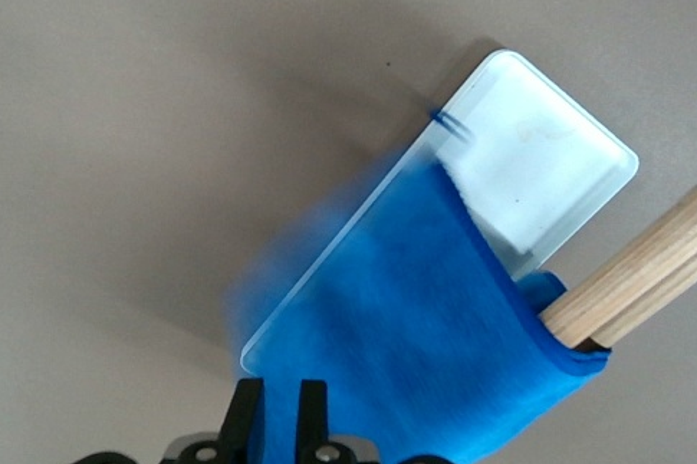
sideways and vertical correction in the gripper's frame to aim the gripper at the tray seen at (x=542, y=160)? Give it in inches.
You'd move 5.2 inches right and 3.3 inches up.
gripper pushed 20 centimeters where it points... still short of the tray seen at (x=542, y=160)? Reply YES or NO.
NO.
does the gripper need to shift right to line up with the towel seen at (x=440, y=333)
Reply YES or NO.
YES.
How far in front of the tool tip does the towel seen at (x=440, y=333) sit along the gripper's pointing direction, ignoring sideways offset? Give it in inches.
2.4 inches more.
